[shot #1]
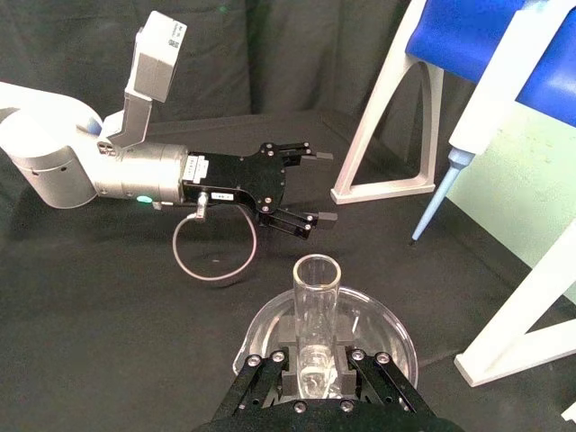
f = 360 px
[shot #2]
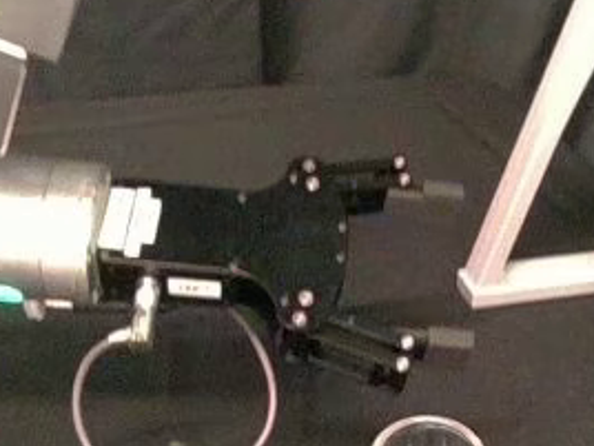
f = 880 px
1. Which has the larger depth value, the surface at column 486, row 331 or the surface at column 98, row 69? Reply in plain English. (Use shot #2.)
Probably the surface at column 98, row 69.
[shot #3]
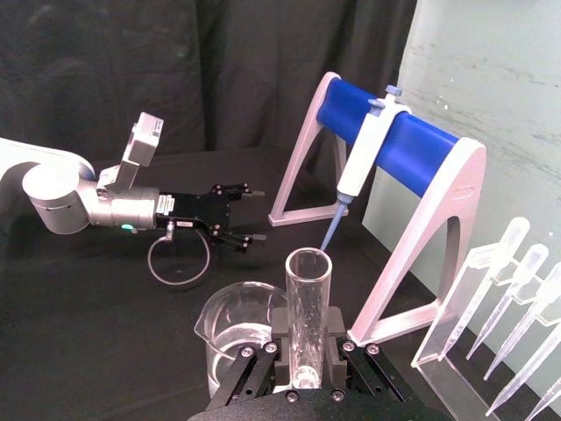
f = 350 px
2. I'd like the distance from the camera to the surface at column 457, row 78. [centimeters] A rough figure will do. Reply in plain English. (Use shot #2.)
Approximately 82 centimeters.
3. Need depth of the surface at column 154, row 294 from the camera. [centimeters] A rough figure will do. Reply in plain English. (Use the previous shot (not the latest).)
Depth: 34 centimeters.
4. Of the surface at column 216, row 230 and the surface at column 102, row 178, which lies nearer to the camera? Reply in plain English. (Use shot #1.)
The surface at column 102, row 178 is nearer the lens.
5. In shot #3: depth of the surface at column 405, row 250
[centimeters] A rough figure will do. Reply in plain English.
37 centimeters, roughly.
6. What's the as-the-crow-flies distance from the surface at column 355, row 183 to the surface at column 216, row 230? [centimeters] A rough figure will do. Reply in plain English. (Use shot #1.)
It's about 24 centimeters.
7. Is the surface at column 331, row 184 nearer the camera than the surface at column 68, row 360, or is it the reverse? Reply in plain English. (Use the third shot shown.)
The surface at column 68, row 360.
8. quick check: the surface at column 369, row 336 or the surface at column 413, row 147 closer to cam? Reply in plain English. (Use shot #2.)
The surface at column 369, row 336 is the nearer one.
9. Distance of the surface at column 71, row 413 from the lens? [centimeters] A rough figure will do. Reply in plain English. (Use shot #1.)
27 centimeters from the camera.
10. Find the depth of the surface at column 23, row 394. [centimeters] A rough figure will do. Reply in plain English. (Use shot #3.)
Close to 36 centimeters.
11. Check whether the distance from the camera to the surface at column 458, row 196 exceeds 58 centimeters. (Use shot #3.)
no
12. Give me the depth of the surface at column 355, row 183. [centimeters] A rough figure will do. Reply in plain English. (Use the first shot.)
Approximately 57 centimeters.
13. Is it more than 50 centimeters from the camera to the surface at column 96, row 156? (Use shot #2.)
yes
